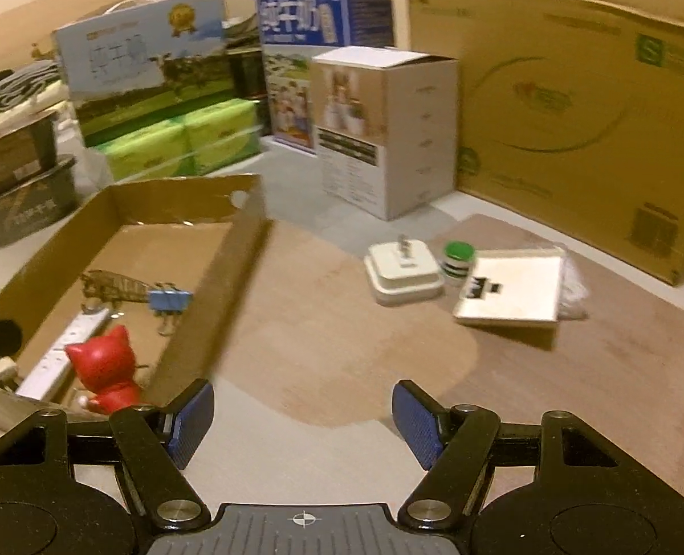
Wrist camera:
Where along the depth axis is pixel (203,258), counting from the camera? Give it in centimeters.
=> 44.6
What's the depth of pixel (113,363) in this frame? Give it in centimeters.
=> 25.5
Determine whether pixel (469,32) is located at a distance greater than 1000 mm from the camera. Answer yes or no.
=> No.
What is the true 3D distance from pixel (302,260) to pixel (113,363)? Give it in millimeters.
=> 228
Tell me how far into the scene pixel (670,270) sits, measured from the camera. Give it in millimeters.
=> 367
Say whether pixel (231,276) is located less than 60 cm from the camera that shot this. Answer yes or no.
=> Yes.
